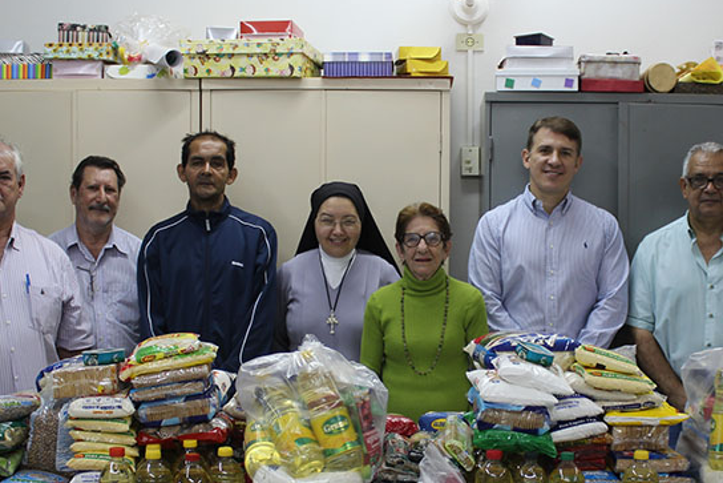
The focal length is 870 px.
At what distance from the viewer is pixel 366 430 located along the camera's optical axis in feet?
6.07

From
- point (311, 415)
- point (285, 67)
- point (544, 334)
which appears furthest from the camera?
point (285, 67)

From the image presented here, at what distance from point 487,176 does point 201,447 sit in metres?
2.36

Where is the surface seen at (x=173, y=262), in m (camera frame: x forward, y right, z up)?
(3.38, -0.71, -0.09)

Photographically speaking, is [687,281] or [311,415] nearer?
[311,415]

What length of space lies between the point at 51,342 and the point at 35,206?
115cm

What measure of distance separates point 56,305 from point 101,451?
138 centimetres

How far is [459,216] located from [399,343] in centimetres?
155

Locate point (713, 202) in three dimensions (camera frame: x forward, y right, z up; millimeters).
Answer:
(3249, 1337, 147)

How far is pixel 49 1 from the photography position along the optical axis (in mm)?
4677

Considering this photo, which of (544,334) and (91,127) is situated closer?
(544,334)

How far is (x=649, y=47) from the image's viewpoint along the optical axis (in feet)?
14.6

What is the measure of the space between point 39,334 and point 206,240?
702mm

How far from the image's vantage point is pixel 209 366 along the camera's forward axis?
1964 mm

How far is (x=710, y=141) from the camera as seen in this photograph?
3687 mm

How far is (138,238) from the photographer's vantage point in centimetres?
389

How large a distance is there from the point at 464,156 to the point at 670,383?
165cm

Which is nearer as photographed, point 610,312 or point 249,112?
point 610,312

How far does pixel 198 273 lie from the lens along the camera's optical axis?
336 centimetres

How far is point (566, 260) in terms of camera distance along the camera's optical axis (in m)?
3.41

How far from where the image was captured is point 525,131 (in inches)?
156

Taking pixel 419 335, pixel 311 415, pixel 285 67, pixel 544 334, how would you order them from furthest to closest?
pixel 285 67
pixel 419 335
pixel 544 334
pixel 311 415

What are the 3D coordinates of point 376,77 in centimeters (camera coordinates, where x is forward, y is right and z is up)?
(401, 7, 73)
